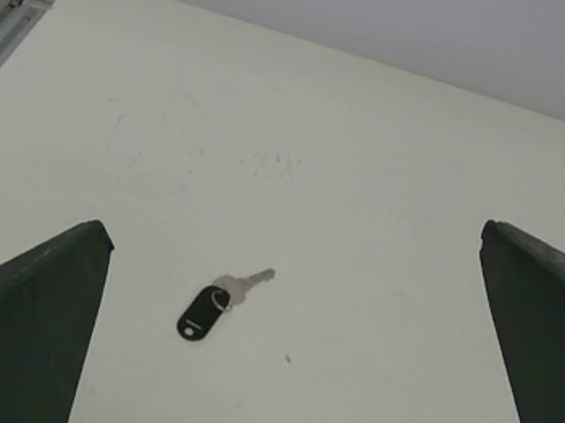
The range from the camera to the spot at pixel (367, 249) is 54 cm.
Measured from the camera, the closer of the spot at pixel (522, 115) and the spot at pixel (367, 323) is the spot at pixel (367, 323).
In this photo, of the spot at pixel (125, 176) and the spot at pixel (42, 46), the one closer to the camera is the spot at pixel (125, 176).
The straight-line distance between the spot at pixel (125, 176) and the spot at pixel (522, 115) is 49 cm.
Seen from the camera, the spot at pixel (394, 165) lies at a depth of 62 cm.
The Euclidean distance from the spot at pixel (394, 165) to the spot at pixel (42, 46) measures 36 cm.
